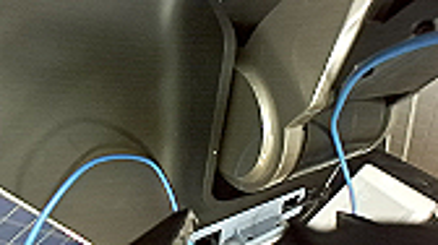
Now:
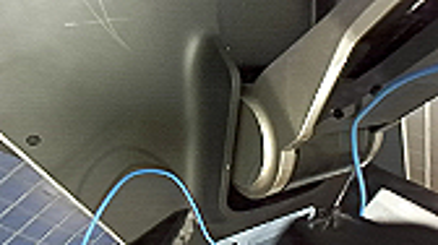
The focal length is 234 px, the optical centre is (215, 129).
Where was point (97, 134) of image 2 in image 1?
[40, 108]
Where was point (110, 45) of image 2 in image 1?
out of view
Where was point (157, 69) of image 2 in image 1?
[123, 20]
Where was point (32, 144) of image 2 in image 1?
out of view
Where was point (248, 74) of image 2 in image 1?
[243, 35]
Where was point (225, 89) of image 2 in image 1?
[215, 53]
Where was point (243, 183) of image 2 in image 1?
[234, 173]
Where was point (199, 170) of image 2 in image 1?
[180, 153]
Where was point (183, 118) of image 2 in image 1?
[160, 89]
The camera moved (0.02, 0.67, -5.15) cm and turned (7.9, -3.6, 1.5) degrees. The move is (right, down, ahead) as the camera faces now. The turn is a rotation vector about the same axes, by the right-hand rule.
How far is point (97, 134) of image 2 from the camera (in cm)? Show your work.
Match in image 1: (40, 108)
Lens distortion: small
Corrected for the turn = (40, 108) rotated by (-7.9, 3.6, -1.5) degrees = (62, 145)
Parallax in x = 62 − 97 = -35 px
Pixels from centre = 62 − 215 = -153 px
Depth = (focal length × move right − pixels from centre × move ahead) ÷ parallax = (234 × 0.02 − (-153) × (-5.15)) ÷ (-35) = (4.68 − 787.95) ÷ (-35) = -783.27 ÷ (-35) = 22.4 cm
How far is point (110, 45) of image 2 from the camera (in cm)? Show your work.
Match in image 1: out of view, so can't triangulate
Estimated depth ≈ 20.7 cm
